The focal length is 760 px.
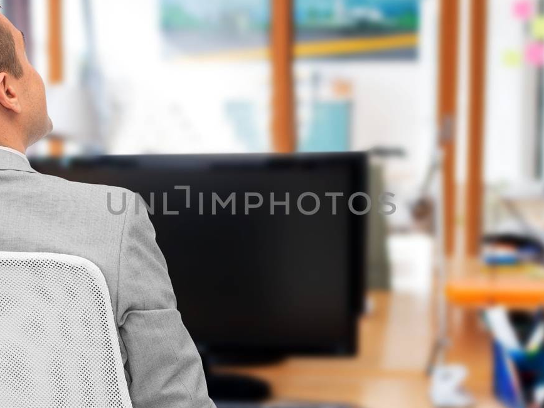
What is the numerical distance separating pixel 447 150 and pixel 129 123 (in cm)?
124

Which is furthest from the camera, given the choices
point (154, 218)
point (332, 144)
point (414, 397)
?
point (332, 144)

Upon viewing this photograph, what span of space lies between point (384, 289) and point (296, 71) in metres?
1.23

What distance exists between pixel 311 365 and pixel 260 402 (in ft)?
0.81

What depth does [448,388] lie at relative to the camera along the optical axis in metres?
1.38

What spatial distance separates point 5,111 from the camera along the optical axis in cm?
64

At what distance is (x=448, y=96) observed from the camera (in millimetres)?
2995

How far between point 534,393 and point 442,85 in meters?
1.85

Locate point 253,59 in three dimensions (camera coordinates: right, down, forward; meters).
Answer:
(-0.08, -0.58, 3.07)

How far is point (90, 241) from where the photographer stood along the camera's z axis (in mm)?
630

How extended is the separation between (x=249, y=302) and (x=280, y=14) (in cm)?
195

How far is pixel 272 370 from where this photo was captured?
61.5 inches

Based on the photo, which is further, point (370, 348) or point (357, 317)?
point (370, 348)

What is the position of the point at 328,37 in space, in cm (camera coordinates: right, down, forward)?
(22, -64, 297)

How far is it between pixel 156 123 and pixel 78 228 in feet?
8.04

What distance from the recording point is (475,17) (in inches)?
116

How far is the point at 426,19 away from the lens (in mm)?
2920

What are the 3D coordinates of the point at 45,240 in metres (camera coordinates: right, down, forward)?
(-0.19, 0.03, 0.62)

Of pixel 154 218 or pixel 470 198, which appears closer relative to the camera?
pixel 154 218

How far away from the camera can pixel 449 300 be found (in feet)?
4.88

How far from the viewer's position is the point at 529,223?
9.20 ft

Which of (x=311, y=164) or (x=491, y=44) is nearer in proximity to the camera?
(x=311, y=164)

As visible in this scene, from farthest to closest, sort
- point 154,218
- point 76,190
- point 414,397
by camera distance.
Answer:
point 414,397 > point 154,218 > point 76,190
